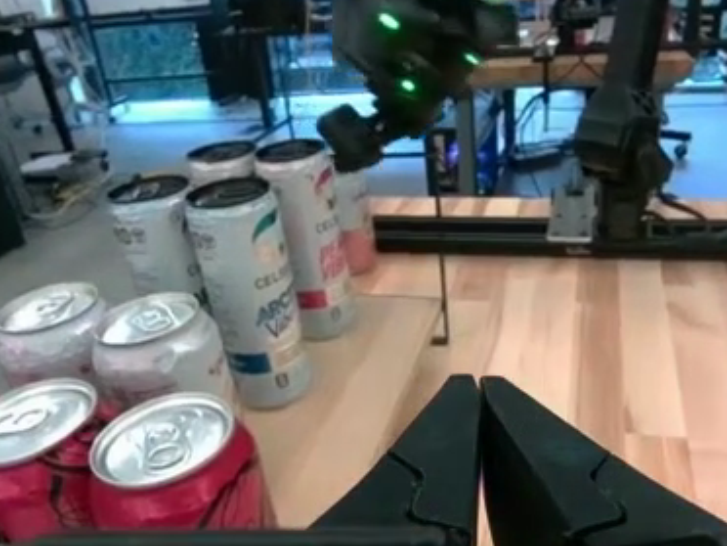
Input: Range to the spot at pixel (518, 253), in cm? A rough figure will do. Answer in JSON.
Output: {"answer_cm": 74}
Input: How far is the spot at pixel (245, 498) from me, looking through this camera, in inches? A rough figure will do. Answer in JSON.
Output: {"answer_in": 10}
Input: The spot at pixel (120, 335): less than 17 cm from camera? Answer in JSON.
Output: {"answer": false}
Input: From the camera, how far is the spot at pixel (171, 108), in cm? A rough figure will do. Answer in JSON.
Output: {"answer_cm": 542}
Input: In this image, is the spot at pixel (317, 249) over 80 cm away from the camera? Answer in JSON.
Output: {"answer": false}
